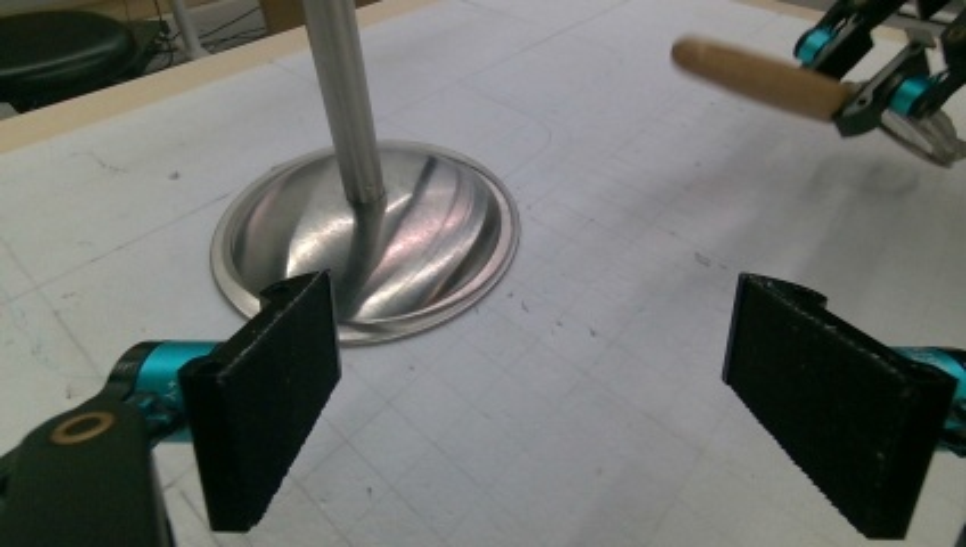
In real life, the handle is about 8.3 cm long.
